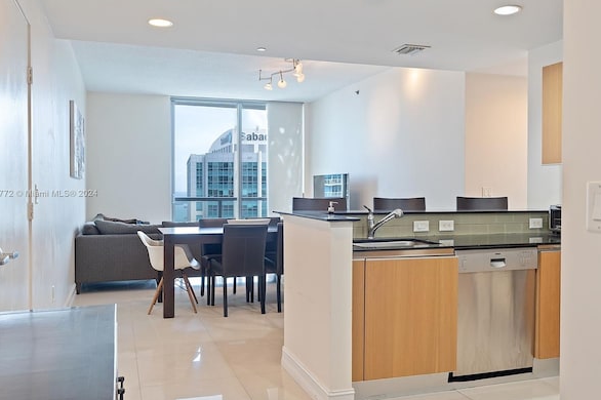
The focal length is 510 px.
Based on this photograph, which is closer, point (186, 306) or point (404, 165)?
point (186, 306)

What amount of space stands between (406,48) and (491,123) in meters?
1.72

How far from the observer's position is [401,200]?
4520mm

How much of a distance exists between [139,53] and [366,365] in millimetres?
4759

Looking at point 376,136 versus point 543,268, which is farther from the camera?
point 376,136

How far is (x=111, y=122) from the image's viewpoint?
28.6ft

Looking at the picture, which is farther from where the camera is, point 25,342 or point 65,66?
point 65,66

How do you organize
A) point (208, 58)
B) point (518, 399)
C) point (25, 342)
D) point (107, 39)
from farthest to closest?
point (208, 58) → point (107, 39) → point (518, 399) → point (25, 342)

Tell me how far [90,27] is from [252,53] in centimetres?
135

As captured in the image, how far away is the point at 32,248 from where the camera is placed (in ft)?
9.31

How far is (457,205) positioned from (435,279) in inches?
70.7

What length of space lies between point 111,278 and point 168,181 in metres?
3.60

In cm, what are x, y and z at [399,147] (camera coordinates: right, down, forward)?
(127, -68, 650)

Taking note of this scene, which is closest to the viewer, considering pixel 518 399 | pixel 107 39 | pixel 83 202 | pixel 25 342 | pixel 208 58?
pixel 25 342

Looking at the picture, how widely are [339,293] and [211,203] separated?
715 cm

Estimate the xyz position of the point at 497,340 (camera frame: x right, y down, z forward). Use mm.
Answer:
(1193, 846, 3084)

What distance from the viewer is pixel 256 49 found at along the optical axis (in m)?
4.30

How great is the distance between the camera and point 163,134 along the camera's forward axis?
9012mm

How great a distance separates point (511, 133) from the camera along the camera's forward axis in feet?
18.2

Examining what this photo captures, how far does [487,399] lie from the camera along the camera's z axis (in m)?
2.89

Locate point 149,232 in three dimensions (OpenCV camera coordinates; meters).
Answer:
(-1.77, 0.38, 5.91)

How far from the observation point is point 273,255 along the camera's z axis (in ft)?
17.7

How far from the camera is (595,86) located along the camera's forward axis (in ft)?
3.65
